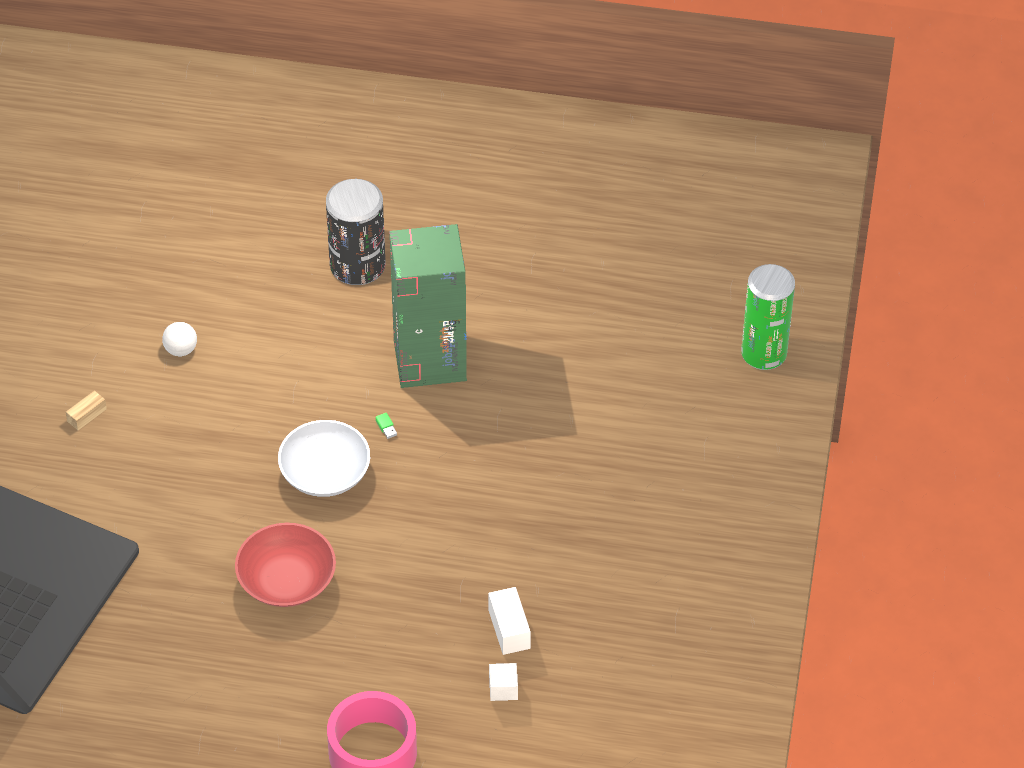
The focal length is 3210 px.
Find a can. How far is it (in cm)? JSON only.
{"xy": [355, 231], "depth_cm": 370.1}
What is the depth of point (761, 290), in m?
3.606
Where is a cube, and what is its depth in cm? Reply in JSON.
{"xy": [503, 681], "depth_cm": 340.8}
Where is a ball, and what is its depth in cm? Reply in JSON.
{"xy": [179, 339], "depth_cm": 368.5}
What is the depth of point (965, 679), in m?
4.186
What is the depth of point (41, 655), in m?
3.446
